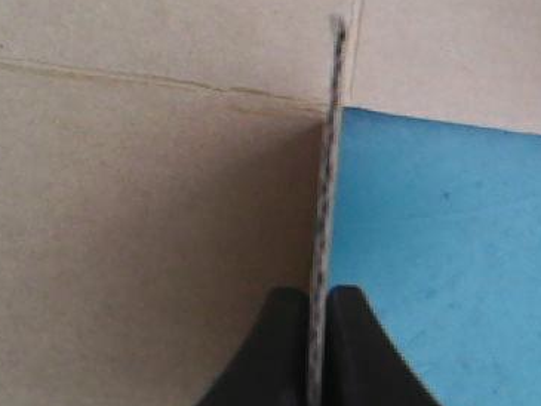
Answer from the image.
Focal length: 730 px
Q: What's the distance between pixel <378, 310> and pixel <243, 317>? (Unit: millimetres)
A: 38 mm
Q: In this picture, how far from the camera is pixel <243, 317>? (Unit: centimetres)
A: 20.5 cm
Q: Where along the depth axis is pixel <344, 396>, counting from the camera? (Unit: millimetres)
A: 88 mm
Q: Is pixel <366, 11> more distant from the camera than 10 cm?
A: yes
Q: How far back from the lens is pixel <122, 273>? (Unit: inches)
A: 8.0 in
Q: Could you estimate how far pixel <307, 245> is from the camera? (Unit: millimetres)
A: 203 mm
